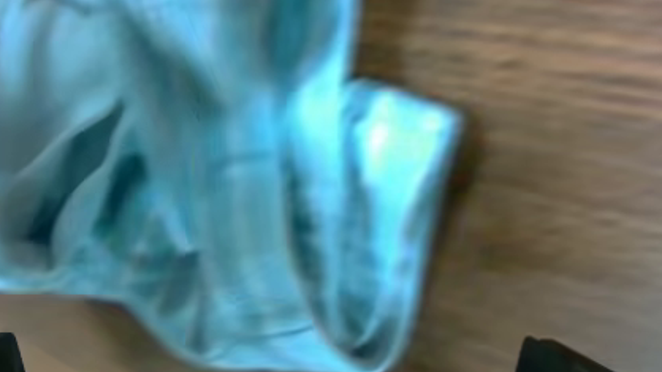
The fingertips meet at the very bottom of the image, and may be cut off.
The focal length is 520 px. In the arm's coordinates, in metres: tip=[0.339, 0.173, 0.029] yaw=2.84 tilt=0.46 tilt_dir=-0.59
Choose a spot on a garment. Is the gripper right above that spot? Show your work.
Garment: at (105, 124)
Going straight down, the gripper lands at: (337, 286)
Offset right in the picture ~ -0.059 m
Offset up in the picture ~ 0.035 m
Picture right, in the arm's axes = (cos(yaw), sin(yaw)) = (cos(2.84), sin(2.84)) = (-0.955, 0.297)
Picture up, in the arm's axes = (-sin(yaw), cos(yaw)) = (-0.297, -0.955)
Move = offset right * picture right + offset up * picture up = -0.059 * (-0.955, 0.297) + 0.035 * (-0.297, -0.955) = (0.046, -0.051) m
Target = tip + move = (0.339, 0.173) + (0.046, -0.051) = (0.385, 0.122) m
Length of the move = sqrt(0.046**2 + (-0.051)**2) = 0.069 m
Lined up (within 0.02 m)? 0.069 >= 0.02, so no
